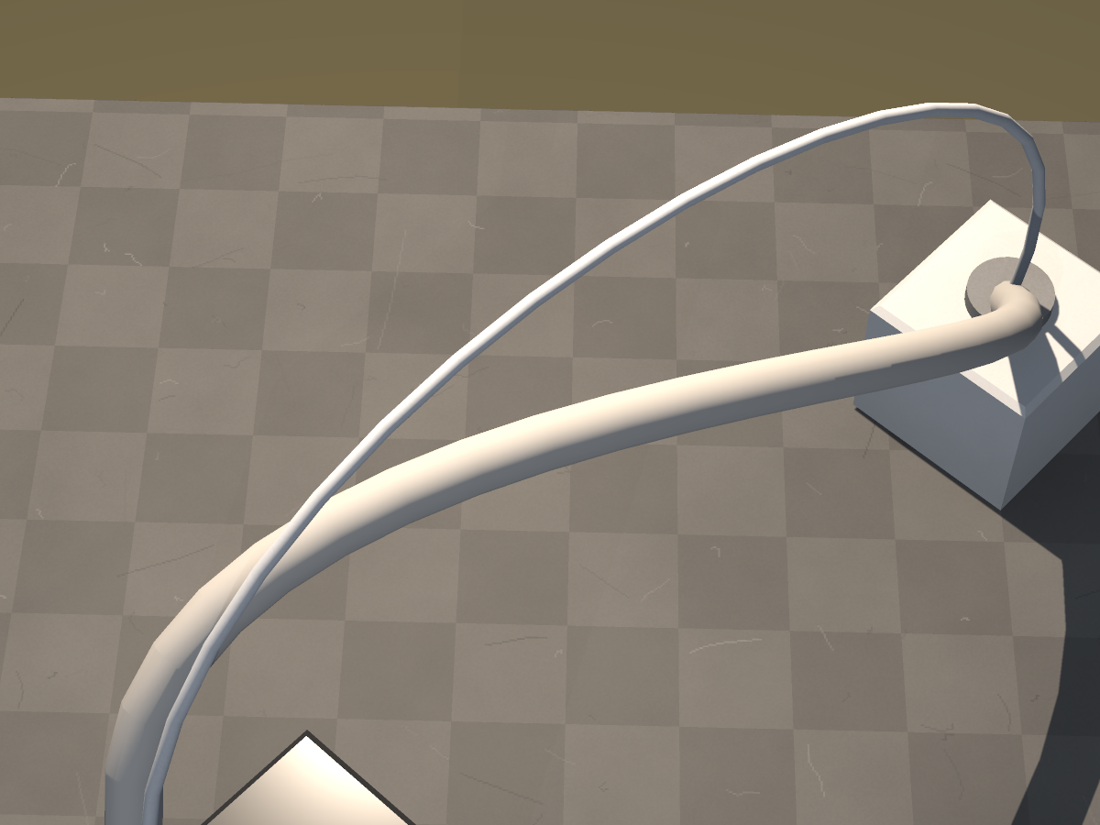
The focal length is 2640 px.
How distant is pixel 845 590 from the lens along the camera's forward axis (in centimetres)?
78.3

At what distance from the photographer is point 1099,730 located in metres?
0.757

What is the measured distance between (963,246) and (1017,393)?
0.056m

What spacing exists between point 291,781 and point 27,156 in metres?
0.325

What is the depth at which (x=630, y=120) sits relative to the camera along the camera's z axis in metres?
0.890

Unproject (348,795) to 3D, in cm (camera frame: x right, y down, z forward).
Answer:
(-4.8, 9.1, 62.5)

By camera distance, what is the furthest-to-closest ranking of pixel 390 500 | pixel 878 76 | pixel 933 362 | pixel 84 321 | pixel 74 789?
pixel 878 76 > pixel 84 321 > pixel 74 789 > pixel 933 362 > pixel 390 500

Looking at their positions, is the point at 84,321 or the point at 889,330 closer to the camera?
the point at 889,330

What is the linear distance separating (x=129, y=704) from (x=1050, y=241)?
351 millimetres

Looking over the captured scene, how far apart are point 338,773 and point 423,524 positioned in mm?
176

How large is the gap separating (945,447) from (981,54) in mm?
1342

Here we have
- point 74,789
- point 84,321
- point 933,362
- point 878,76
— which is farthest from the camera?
point 878,76

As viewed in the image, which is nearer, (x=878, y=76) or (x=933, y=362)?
(x=933, y=362)

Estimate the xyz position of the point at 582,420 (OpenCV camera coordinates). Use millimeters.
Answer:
(7, 2, 587)

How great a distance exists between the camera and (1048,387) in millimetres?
763

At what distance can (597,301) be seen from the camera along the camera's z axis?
84.5 cm

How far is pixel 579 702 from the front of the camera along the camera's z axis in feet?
2.496

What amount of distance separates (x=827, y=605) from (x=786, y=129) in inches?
7.34

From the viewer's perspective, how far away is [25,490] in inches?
31.55

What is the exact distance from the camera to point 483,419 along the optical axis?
0.818 m

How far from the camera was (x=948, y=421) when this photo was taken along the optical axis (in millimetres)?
788

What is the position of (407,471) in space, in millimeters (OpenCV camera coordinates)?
(-31, 13, 572)
